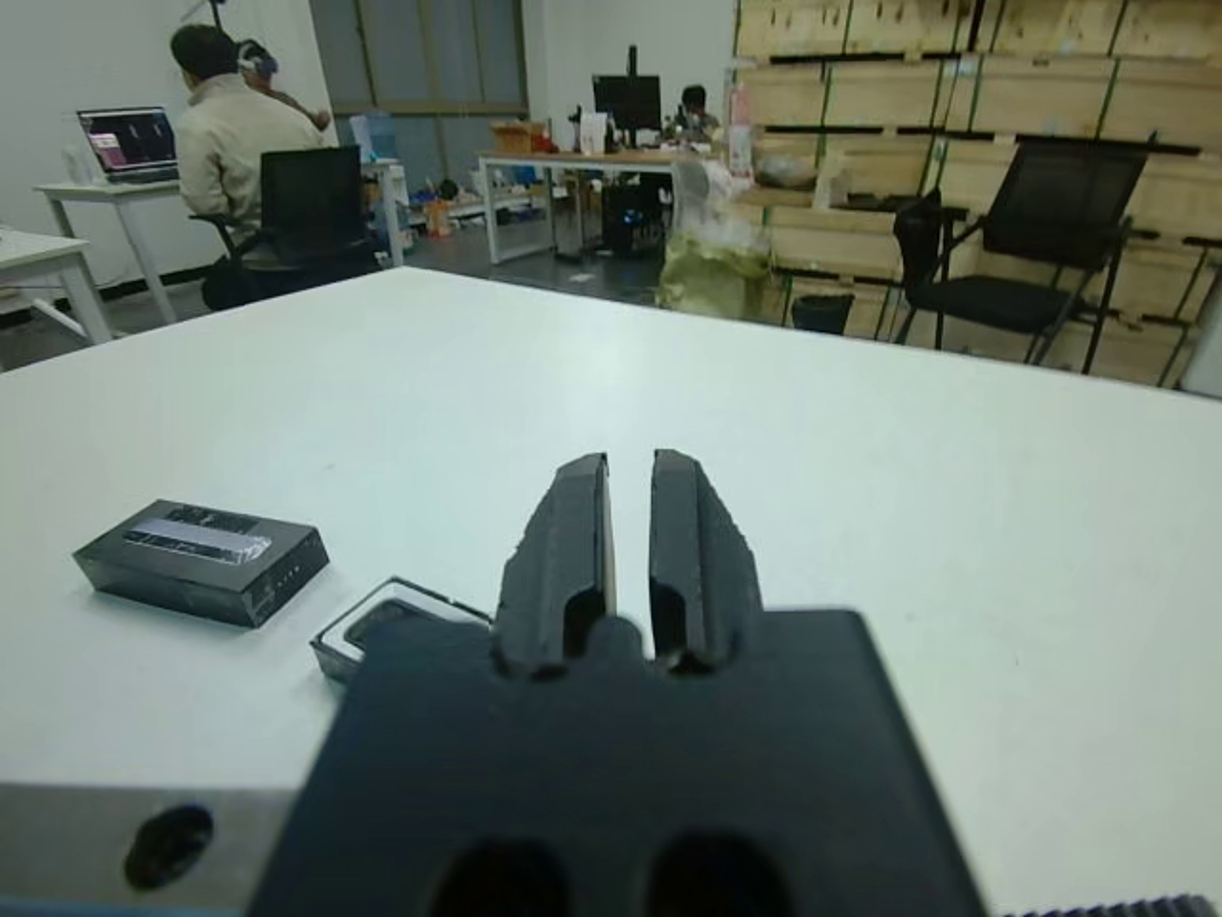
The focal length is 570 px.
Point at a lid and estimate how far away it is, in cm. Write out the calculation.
Position in the image: (201, 560)
Endpoints: (88, 543), (306, 581)
Size in the image = √((306 - 88)² + (581 - 543)²) = 221 px
Actual size ≈ 11.8 cm
Depth = focal length · actual size / size in the image = 570 · 11.8 / 221 = 30.4 cm
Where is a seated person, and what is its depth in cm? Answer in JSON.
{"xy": [230, 144], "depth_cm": 165.8}
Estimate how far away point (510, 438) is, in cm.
44.7
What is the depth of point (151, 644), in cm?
27.2
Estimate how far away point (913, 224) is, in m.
2.006
